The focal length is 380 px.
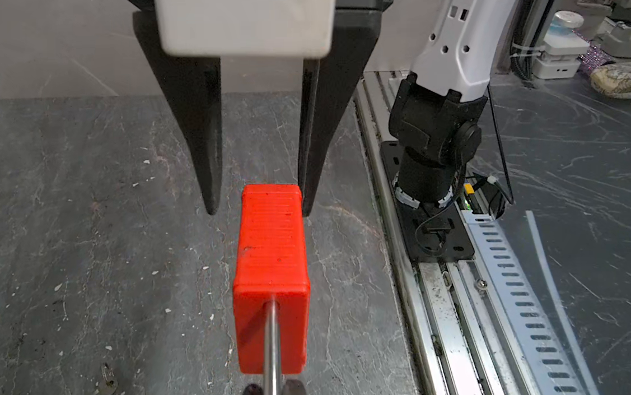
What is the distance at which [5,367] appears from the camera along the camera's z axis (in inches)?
12.84

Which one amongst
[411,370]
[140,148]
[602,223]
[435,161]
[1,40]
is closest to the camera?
[411,370]

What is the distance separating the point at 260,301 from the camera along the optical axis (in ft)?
0.31

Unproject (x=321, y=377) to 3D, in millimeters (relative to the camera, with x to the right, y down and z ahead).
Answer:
(4, 150, 340)

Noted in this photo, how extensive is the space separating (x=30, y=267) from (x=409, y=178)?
1.482 feet

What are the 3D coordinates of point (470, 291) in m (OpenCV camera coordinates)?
(0.156, 0.090, 0.408)

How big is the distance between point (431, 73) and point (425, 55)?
0.02 meters

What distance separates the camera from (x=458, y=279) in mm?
419

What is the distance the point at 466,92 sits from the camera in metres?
0.37

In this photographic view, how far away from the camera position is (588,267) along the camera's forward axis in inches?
17.17

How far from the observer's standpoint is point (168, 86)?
12.9 cm

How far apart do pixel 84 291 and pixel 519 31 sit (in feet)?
2.53

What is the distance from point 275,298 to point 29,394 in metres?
0.36

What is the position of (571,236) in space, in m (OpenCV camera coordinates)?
(0.288, 0.041, 0.465)

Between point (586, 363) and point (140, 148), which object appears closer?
point (586, 363)

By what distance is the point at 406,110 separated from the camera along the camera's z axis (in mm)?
403

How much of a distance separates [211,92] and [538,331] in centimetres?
38.1

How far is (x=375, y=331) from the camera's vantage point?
14.71 inches

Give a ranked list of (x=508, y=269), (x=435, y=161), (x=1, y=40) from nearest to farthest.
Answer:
(x=435, y=161) < (x=508, y=269) < (x=1, y=40)

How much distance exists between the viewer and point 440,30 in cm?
36.2

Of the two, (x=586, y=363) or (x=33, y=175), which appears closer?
(x=586, y=363)

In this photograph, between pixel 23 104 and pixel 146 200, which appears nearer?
pixel 146 200

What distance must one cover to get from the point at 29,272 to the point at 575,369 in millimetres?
557
